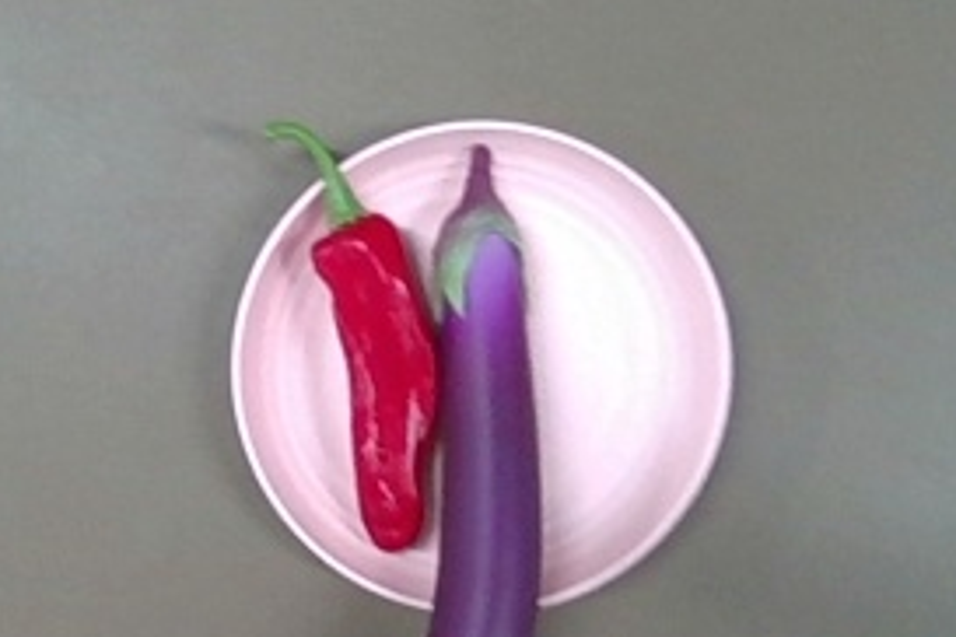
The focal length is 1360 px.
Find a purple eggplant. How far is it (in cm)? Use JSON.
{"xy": [488, 411], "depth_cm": 51.8}
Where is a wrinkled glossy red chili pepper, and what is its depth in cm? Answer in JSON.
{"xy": [362, 260], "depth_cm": 52.9}
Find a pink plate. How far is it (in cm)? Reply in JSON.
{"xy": [628, 306], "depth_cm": 55.4}
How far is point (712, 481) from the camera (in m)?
0.565
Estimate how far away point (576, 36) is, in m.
0.559
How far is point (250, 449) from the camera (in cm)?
55.2
